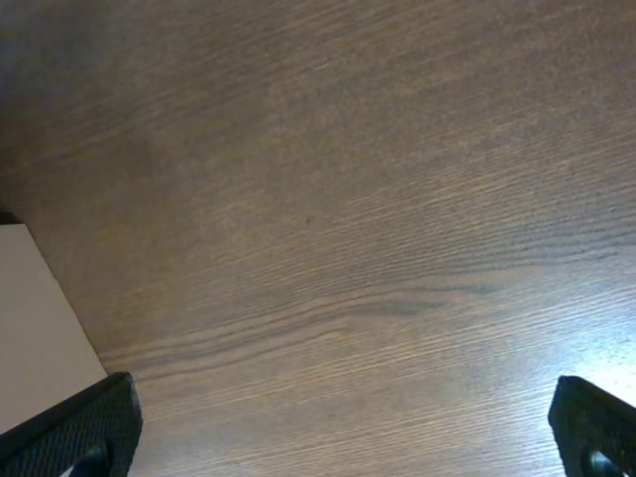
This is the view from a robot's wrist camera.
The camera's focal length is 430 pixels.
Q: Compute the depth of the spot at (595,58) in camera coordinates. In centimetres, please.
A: 24.4 centimetres, roughly.
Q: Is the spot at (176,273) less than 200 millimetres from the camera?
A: no
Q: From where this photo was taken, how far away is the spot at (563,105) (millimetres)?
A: Roughly 249 millimetres.
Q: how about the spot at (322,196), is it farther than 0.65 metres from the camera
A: no
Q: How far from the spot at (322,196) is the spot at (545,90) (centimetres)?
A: That's roughly 15.2 centimetres.
